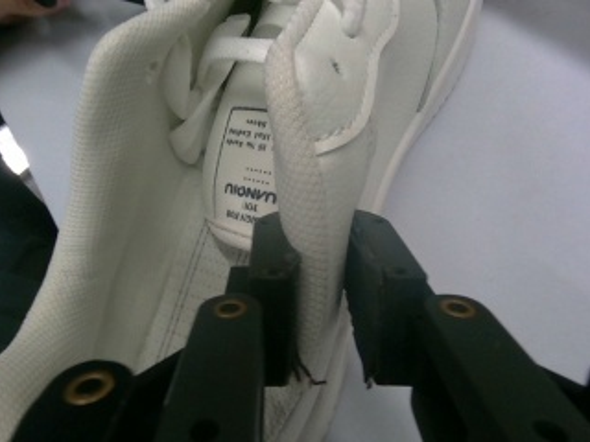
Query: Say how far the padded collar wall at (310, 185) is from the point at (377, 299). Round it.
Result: 3 cm.
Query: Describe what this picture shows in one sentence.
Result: A black two-fingered gripper is pinching the side of a white lace-up shoe resting on a pale surface.
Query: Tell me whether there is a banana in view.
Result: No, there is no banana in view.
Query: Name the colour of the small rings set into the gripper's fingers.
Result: Brassy gold
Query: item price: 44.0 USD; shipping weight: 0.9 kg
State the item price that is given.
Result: 44.0 USD
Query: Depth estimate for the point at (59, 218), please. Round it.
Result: 21 cm.
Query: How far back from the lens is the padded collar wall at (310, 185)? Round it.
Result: 9 cm.
